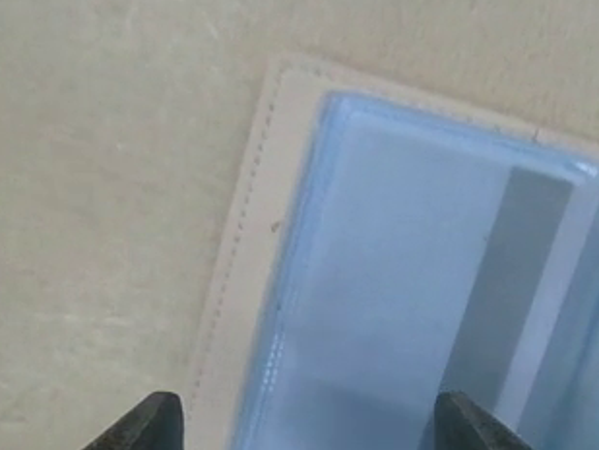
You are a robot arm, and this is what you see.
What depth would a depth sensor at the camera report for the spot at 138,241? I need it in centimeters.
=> It's about 20.0 centimetres away.
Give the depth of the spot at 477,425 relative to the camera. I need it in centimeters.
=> 12.0 centimetres or so.
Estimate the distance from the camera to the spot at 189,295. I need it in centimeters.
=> Approximately 19.9 centimetres.
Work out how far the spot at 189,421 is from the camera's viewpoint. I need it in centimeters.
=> It's roughly 20.2 centimetres from the lens.
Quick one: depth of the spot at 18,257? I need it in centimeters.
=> 20.5 centimetres or so.
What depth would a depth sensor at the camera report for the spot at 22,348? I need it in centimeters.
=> 20.7 centimetres from the camera.
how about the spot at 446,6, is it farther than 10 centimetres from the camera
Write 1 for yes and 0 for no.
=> 1
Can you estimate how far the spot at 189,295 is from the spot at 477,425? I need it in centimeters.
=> ~9.5 centimetres
